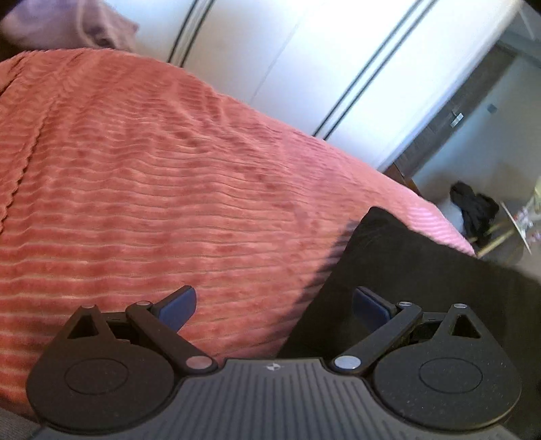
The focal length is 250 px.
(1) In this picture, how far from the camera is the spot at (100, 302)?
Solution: 13.7 cm
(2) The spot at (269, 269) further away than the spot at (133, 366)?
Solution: yep
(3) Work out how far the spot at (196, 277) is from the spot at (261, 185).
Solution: 13.8 cm
